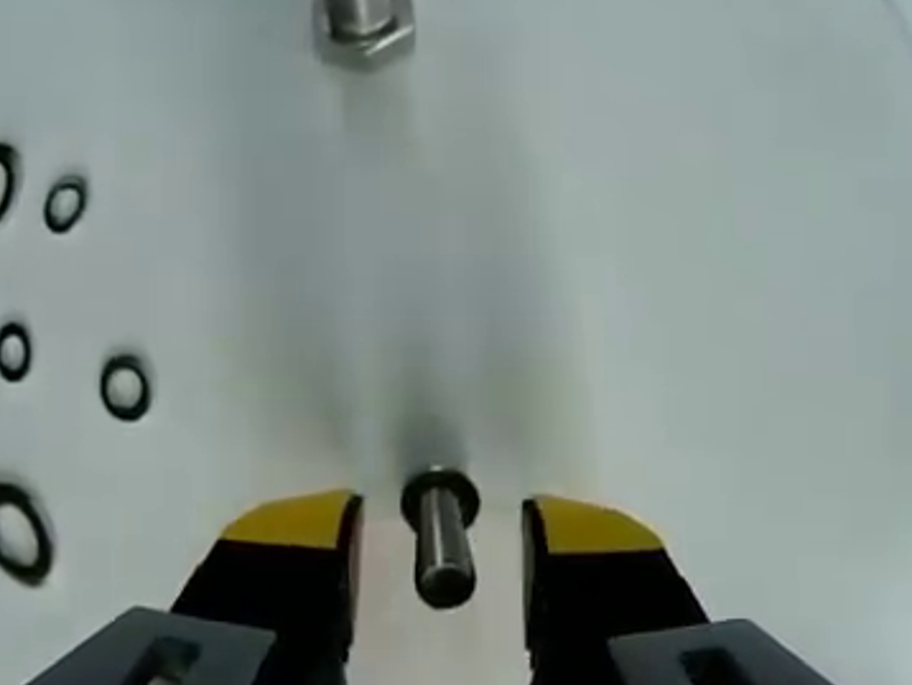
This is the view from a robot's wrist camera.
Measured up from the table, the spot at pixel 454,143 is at 0 inches.
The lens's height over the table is 5 inches.
